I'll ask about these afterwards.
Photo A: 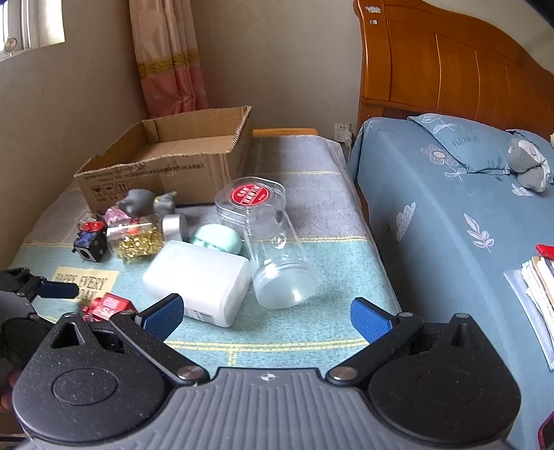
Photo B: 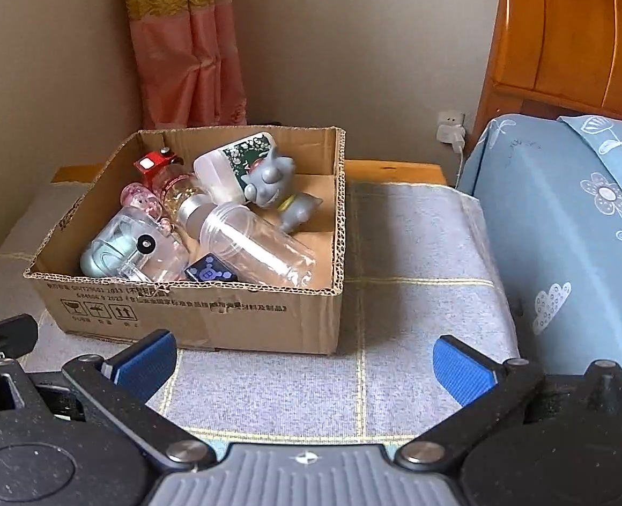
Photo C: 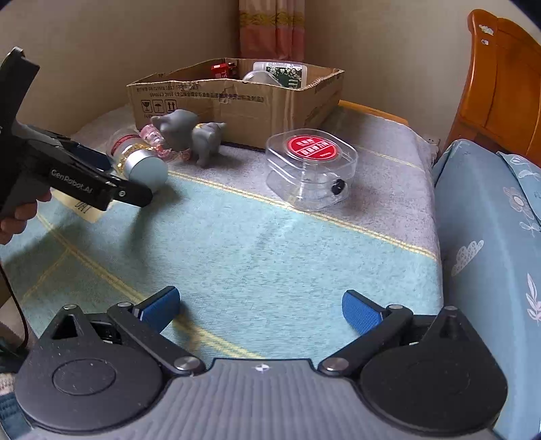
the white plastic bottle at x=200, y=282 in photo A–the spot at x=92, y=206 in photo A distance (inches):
10.9
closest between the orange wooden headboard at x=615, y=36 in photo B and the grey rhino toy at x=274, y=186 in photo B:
grey rhino toy
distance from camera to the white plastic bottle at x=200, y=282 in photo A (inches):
7.9
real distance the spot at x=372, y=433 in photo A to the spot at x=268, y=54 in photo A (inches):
49.9
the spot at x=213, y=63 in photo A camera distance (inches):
39.9
